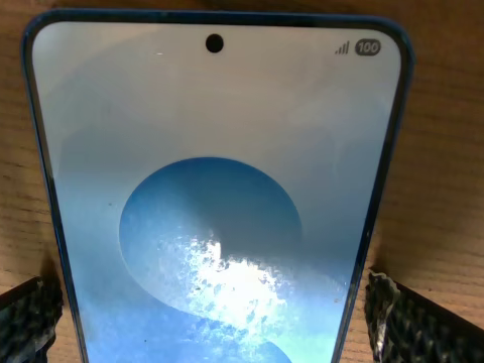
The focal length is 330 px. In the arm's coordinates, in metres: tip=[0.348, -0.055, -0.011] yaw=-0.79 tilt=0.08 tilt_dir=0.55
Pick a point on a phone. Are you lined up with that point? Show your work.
Phone: at (218, 115)
Spot straight below the gripper: (212, 297)
Offset right in the picture ~ 0.001 m
Offset up in the picture ~ 0.054 m
Picture right, in the arm's axes = (cos(yaw), sin(yaw)) = (cos(-0.79), sin(-0.79)) = (0.704, -0.710)
Picture up, in the arm's axes = (-sin(yaw), cos(yaw)) = (0.710, 0.704)
Move = offset right * picture right + offset up * picture up = 0.001 * (0.704, -0.710) + 0.054 * (0.710, 0.704) = (0.039, 0.037) m
Goal = tip + move = (0.348, -0.055) + (0.039, 0.037) = (0.387, -0.018) m
Length of the move = sqrt(0.039**2 + 0.037**2) = 0.054 m
Lined up (within 0.02 m)? 0.054 >= 0.02, so no
